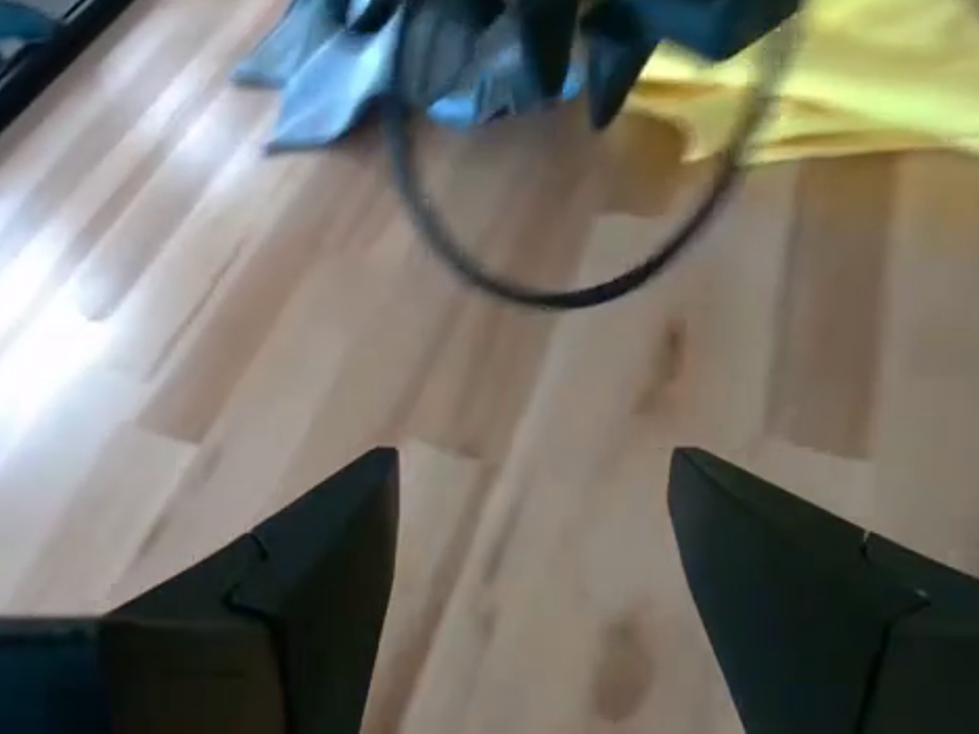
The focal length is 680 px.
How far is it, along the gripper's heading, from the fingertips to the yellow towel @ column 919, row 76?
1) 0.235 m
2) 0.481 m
1
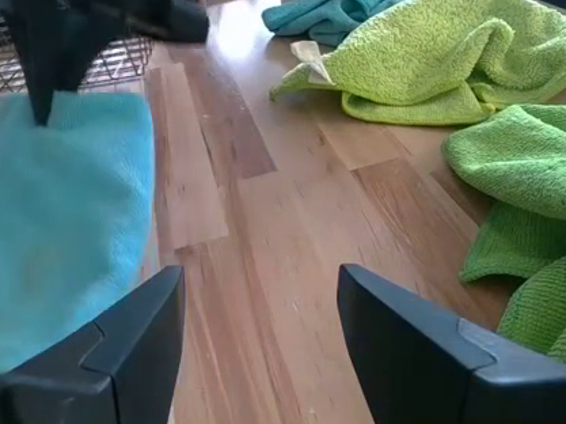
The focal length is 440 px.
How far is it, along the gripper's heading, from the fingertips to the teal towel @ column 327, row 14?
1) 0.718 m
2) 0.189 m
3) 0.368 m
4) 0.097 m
3
